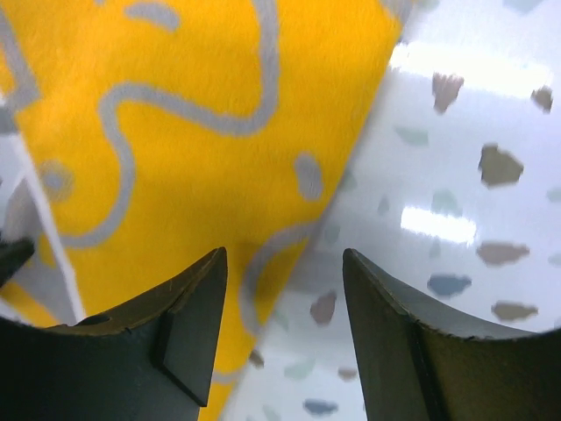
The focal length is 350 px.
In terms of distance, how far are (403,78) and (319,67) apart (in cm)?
3.3

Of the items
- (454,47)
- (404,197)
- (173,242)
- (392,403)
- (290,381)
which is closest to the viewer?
(392,403)

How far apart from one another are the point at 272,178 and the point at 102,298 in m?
0.120

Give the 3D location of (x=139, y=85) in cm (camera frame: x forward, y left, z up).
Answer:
(14.9, 6.4, 5.7)

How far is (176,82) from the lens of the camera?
146 mm

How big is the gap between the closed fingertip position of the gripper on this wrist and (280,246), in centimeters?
1.5

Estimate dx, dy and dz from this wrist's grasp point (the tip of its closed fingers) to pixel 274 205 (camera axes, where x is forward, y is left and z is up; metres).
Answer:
(0.008, 0.004, 0.023)

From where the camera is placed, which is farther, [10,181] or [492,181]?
[10,181]

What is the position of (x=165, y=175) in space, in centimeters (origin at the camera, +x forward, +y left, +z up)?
(16.1, 5.7, 1.9)

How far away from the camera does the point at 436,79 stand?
13.2 centimetres

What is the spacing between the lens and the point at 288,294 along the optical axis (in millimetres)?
175

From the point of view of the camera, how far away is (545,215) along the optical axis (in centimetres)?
14.1

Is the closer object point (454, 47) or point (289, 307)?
point (454, 47)

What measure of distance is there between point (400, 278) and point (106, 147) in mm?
151

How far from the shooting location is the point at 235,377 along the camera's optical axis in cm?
19.7

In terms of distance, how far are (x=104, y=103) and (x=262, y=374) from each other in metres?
0.162

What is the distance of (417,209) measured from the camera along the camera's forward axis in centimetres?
14.9

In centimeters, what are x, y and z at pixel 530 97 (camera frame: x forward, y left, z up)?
(12.8, -9.2, 4.4)

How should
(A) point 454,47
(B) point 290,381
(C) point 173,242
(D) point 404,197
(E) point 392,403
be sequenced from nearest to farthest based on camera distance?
(E) point 392,403
(A) point 454,47
(D) point 404,197
(C) point 173,242
(B) point 290,381

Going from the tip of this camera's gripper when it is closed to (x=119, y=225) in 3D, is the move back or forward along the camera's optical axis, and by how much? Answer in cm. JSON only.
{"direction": "forward", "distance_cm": 2.4}

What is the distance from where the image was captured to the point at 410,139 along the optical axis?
0.141 meters

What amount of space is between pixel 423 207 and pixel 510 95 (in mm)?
53

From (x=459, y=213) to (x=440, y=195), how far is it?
12 millimetres

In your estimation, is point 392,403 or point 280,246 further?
point 280,246

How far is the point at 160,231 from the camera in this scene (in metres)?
0.171

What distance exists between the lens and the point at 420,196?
0.147 m

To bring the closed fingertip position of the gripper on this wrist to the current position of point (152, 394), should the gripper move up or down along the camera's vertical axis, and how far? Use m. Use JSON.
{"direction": "down", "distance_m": 0.018}
